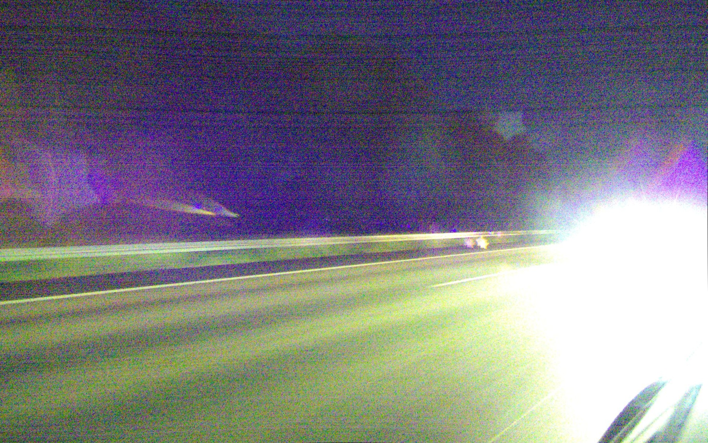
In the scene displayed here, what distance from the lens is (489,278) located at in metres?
9.34

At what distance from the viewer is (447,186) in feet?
101

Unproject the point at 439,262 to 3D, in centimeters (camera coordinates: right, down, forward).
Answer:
(316, 152, 1279)

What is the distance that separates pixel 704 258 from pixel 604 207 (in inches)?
1806

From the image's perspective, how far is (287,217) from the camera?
2351cm

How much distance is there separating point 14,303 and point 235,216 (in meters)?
13.3

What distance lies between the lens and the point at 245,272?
10143 millimetres

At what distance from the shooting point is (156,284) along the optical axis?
8472mm

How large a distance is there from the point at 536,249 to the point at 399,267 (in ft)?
35.7

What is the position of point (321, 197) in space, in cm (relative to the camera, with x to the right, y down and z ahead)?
(-186, -127, 2459)

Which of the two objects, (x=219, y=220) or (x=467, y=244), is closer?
(x=219, y=220)

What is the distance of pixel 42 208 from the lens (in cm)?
1433

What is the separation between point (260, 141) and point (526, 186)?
36.5 metres

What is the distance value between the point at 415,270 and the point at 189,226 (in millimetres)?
11756

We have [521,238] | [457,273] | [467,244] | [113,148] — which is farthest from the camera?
[521,238]

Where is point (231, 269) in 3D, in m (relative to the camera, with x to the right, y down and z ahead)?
(-3.49, 1.49, 10.86)

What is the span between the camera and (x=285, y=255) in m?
14.3

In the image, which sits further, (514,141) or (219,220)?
(514,141)

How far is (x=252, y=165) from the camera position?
872 inches

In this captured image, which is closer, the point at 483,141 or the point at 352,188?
the point at 352,188

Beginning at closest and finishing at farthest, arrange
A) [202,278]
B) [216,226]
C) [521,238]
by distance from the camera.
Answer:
[202,278] → [216,226] → [521,238]

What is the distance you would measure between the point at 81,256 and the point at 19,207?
9472 millimetres

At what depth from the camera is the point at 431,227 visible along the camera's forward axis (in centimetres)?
2908
